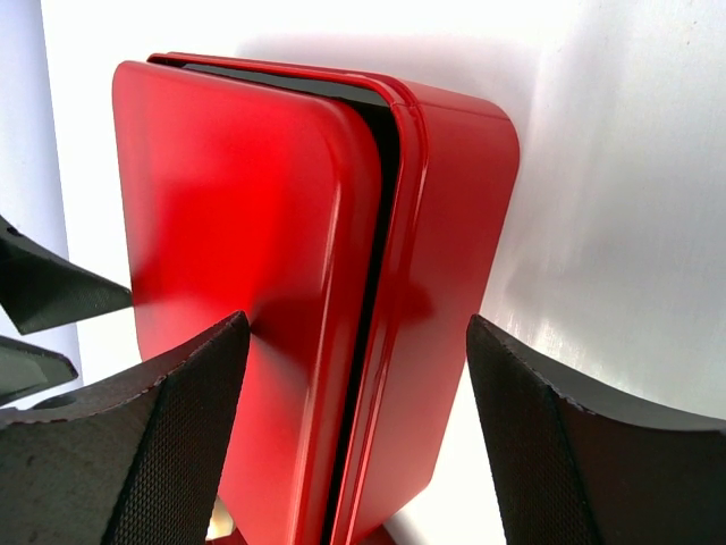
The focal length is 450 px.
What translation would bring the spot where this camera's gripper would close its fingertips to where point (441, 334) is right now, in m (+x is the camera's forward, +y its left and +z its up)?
(0.001, -0.029, -0.003)

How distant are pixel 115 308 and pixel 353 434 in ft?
0.703

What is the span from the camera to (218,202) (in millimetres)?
152

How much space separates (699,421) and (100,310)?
1.009 feet

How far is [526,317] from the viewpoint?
15.8 cm

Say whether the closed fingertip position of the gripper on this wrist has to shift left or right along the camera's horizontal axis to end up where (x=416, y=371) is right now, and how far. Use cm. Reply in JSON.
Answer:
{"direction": "right", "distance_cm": 2.0}

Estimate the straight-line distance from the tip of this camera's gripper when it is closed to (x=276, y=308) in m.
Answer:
0.029

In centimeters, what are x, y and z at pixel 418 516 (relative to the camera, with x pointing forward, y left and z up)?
(21.2, -2.6, -11.7)

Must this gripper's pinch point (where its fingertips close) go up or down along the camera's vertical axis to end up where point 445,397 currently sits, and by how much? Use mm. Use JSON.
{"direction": "down", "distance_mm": 32}

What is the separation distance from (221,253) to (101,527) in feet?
0.322

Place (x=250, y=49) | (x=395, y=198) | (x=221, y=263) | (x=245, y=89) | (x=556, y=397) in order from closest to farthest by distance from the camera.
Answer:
(x=556, y=397) → (x=395, y=198) → (x=245, y=89) → (x=221, y=263) → (x=250, y=49)

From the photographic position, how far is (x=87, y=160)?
508 mm

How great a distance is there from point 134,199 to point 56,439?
19.0cm

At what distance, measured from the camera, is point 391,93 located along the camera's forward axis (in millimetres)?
112

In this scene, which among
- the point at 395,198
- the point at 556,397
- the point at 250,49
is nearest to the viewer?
the point at 556,397

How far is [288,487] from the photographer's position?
14.9 centimetres

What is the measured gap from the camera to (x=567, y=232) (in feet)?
0.472

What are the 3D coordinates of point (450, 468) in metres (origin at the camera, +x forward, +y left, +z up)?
(0.193, -0.038, -0.086)

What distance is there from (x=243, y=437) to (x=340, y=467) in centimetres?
4.5

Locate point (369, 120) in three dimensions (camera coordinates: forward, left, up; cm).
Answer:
(11.5, -0.1, 3.9)

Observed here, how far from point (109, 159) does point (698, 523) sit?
0.522 meters

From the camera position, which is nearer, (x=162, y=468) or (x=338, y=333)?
(x=162, y=468)

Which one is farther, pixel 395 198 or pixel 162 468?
pixel 395 198

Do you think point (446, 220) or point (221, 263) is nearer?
point (446, 220)

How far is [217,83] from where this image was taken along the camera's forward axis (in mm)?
143

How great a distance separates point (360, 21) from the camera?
0.193 metres

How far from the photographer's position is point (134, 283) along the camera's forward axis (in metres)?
0.247
